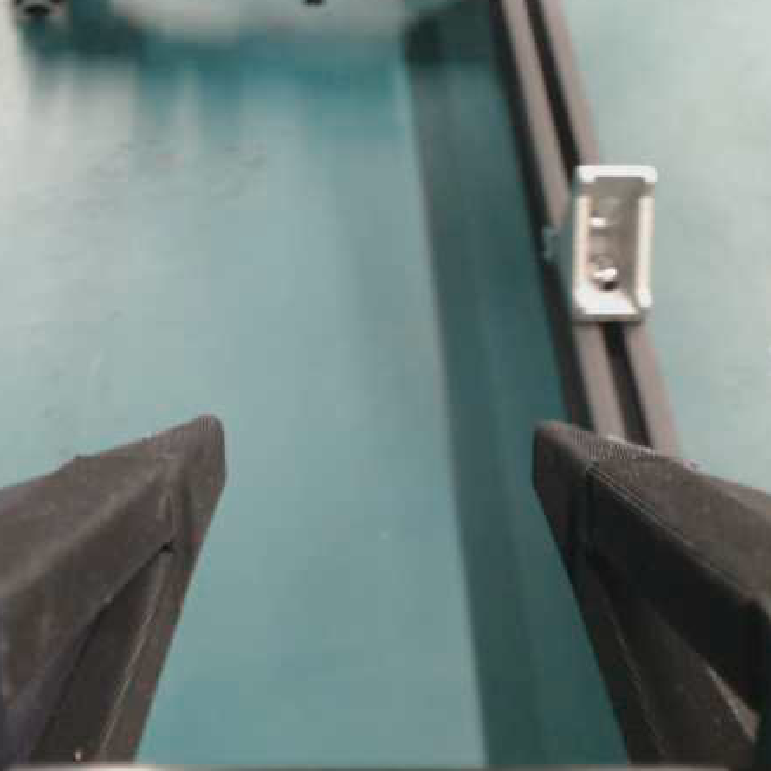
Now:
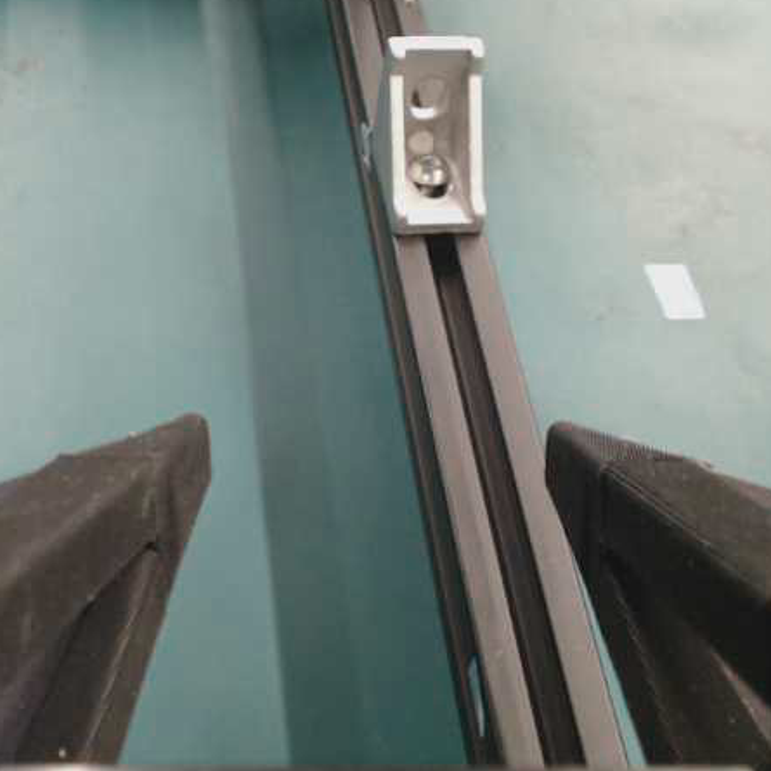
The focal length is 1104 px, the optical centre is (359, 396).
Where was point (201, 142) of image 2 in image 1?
[401, 230]
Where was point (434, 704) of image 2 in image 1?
[596, 697]
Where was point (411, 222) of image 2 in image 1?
[588, 312]
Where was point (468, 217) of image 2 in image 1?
[634, 308]
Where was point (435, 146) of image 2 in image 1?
[608, 248]
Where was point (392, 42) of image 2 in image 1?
[579, 170]
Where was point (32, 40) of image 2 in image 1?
[261, 139]
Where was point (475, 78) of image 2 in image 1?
[646, 199]
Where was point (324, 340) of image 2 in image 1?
[505, 400]
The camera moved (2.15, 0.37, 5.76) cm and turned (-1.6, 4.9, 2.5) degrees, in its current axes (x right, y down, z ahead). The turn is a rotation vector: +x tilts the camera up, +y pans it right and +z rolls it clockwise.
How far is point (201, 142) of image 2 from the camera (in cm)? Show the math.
Same point in image 1: (401, 230)
Lens distortion: small
Without the rotation = (401, 230) rotated by (1.6, -4.9, -2.5) degrees = (299, 199)
Parallax in x = 299 - 201 = 98 px
Pixels from centre = 299 - 359 = -60 px
Depth = (focal length * move right - pixels from centre * move ahead) / parallax = (1104 * 2.15 - (-60) * 5.76) / 98 = (2373.6 - (-345.6)) / 98 = 2719.2 / 98 = 27.7 cm
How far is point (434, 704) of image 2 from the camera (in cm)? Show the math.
Same point in image 1: (596, 697)
Lens distortion: small
Without the rotation = (596, 697) rotated by (1.6, -4.9, -2.5) degrees = (509, 652)
Parallax in x = 509 - 434 = 75 px
Pixels from centre = 509 - 359 = 150 px
Depth = (focal length * move right - pixels from centre * move ahead) / parallax = (1104 * 2.15 - 150 * 5.76) / 75 = (2373.6 - 864) / 75 = 1509.6 / 75 = 20.1 cm
